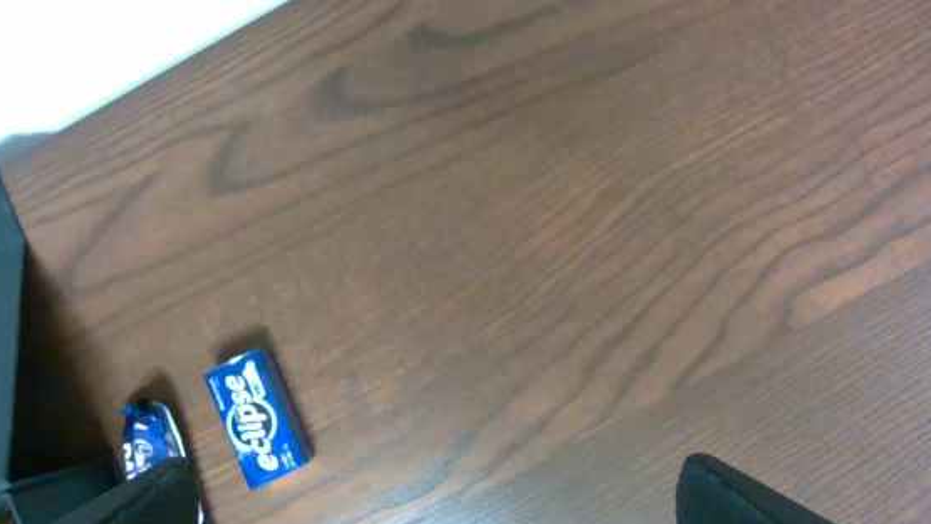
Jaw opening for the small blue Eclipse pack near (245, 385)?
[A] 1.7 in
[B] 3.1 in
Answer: A
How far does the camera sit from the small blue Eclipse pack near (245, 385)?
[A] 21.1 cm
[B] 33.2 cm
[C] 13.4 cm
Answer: B
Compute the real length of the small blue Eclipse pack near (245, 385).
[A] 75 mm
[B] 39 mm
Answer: A
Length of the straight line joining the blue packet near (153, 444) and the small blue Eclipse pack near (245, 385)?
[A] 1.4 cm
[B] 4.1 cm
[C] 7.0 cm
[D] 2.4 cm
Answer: C
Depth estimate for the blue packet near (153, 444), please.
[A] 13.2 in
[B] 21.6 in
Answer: A
